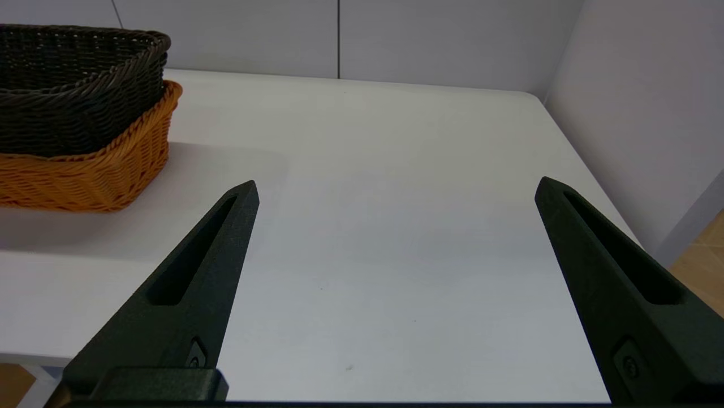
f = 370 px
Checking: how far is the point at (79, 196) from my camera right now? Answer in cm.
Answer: 36.0cm
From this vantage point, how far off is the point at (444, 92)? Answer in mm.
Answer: 678mm
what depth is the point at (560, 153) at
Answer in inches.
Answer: 20.4in
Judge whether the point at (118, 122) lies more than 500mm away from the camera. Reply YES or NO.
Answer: NO
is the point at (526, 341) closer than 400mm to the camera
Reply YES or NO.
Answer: YES
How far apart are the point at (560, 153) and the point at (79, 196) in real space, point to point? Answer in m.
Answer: 0.589m
